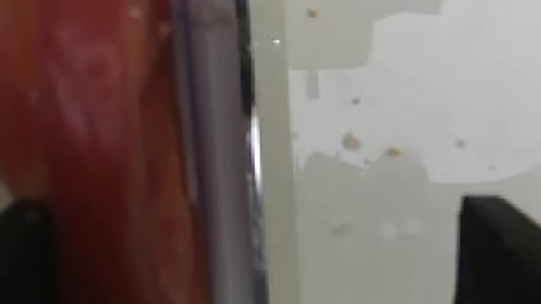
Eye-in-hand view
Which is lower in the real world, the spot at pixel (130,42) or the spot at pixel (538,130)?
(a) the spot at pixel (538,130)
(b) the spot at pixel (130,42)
a
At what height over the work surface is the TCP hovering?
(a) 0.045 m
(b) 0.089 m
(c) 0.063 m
c
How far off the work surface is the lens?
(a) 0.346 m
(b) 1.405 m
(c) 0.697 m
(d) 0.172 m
d
